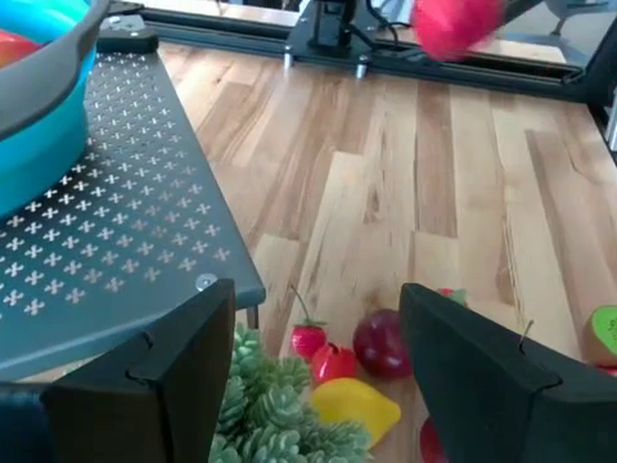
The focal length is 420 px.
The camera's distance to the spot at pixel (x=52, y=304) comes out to 168 millimetres.
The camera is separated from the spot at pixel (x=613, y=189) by 486 millimetres.
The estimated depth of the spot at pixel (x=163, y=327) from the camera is 76 millimetres.
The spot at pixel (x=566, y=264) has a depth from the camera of 401 millimetres.
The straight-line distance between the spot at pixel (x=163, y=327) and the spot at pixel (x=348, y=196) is 377 millimetres.
